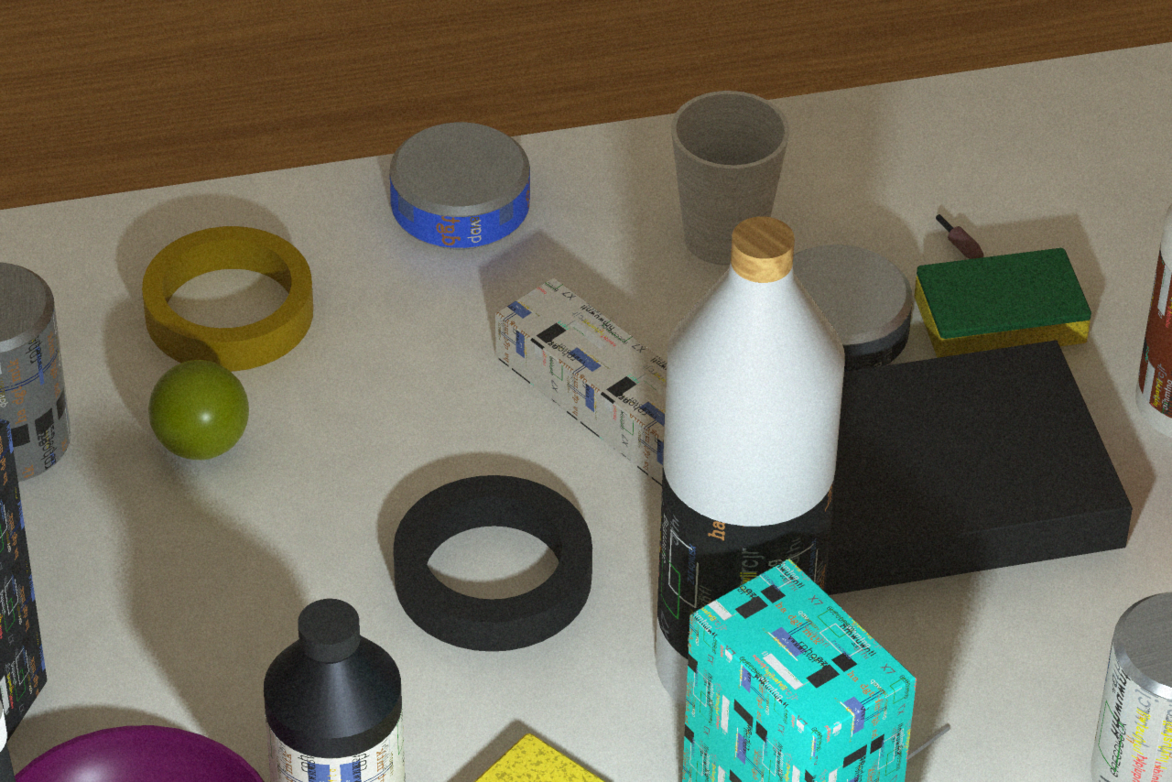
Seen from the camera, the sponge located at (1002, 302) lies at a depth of 2.10 m.
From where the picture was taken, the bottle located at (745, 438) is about 1.76 m away.
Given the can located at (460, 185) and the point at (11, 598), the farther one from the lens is the can located at (460, 185).
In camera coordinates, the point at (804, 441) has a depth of 1.77 m.
